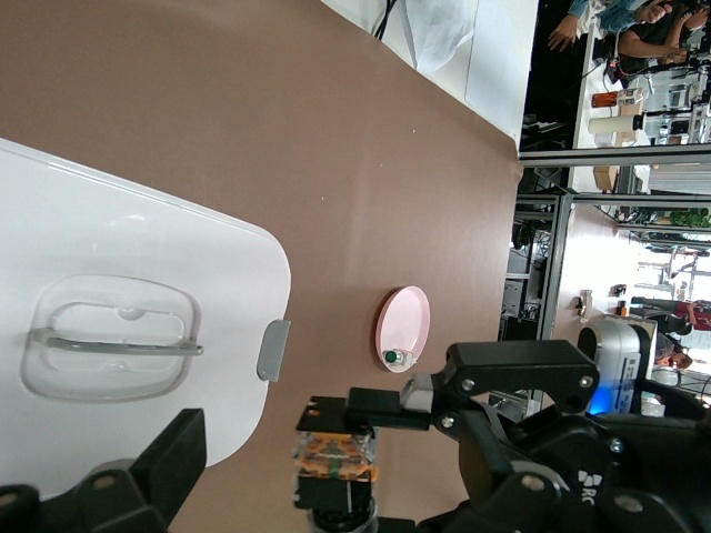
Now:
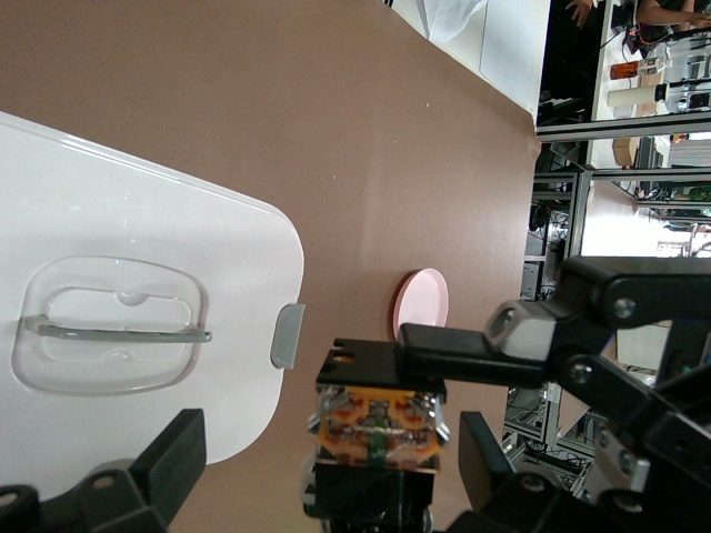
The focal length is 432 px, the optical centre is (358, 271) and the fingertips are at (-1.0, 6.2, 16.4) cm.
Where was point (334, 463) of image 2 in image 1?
[309, 476]
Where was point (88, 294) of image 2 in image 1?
[91, 309]
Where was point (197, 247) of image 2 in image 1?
[191, 266]
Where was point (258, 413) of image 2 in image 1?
[244, 422]
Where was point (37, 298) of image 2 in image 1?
[45, 312]
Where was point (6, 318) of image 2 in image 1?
[16, 330]
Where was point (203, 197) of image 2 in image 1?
[198, 221]
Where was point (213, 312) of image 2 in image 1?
[205, 327]
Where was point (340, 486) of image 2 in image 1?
[313, 490]
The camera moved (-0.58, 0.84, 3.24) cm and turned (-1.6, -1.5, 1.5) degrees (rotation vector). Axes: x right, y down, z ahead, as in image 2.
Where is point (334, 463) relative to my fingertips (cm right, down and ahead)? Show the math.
Same point in image 1: (309, 476)
Lens distortion: small
With the camera's turn undone = (309, 476) rotated by (1.6, 1.5, -1.5) degrees = (326, 462)
Disparity in x = 326 - 334 = -8 px, too small to triangulate
Estimated depth ≈ 17.4 cm
Right of the camera = (x - centre x) · depth / focal length = (334 - 358) · 17.4 / 432 = -1.0 cm
Down from the camera = (y - centre y) · depth / focal length = (463 - 271) · 17.4 / 432 = 7.7 cm
From the fingertips = (right, down, depth) - fingertips = (-1.0, 7.7, 17.4) - (-1.0, 6.2, 16.4) = (0.0, 1.5, 1.0) cm
Would closing now pinch that exact spot? maybe
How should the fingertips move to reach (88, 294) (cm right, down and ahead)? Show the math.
Same point in image 1: (91, 309)
Lens distortion: small
With the camera's turn undone = (91, 309) rotated by (1.6, 1.5, -1.5) degrees = (108, 303)
Disparity in x = 108 - 88 = 20 px
Pixels from centre = 108 - 358 = -250 px
Depth = (focal length · move right - pixels from centre · move ahead) / disparity = (432 · (-0.58) - (-250) · 3.24) / 20 = (-250.56 - (-810)) / 20 = 559.44 / 20 = 28.0 cm
Right of the camera ≈ -17.8 cm
Down from the camera ≈ 1.5 cm
From the fingertips = (right, down, depth) - fingertips = (-17.8, 1.5, 28.0) - (-1.0, 6.2, 16.4) = (-16.8, -4.7, 11.6) cm
Would closing now pinch that exact spot? no
